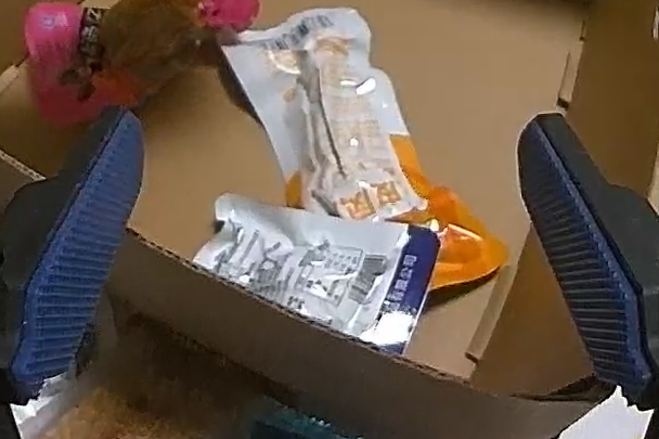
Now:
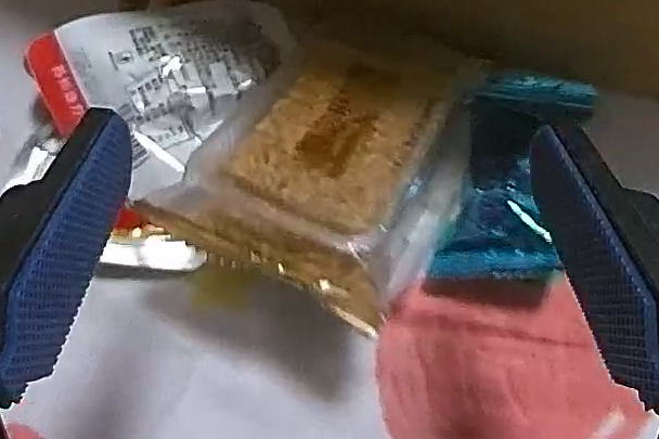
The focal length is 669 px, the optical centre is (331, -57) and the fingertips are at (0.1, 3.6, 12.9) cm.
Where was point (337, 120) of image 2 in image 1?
out of view
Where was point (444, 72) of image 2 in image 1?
[222, 409]
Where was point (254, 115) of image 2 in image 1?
[52, 415]
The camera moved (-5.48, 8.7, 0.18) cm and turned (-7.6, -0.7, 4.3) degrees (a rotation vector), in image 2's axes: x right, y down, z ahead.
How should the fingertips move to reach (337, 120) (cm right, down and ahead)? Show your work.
Same point in image 1: out of view, so can't triangulate
Depth: about 16.4 cm
Right of the camera: about 0.2 cm
Down from the camera: about 4.5 cm
Offset = (right, down, depth) - fingertips = (0.2, 4.5, 16.4) - (0.1, 3.6, 12.9) = (0.1, 0.9, 3.5) cm
Is that point where the fingertips would close? no
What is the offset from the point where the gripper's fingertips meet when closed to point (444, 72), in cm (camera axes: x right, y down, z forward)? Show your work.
Same point in image 1: (222, 409)
Lens distortion: too large to triangulate
Depth: about 17.4 cm
Right of the camera = (x - centre x) * depth / focal length = (444 - 331) * 17.4 / 669 = 2.9 cm
Down from the camera = (y - centre y) * depth / focal length = (72 - (-57)) * 17.4 / 669 = 3.4 cm
Offset = (right, down, depth) - fingertips = (2.9, 3.4, 17.4) - (0.1, 3.6, 12.9) = (2.8, -0.2, 4.5) cm
Is that point where the fingertips would close? no
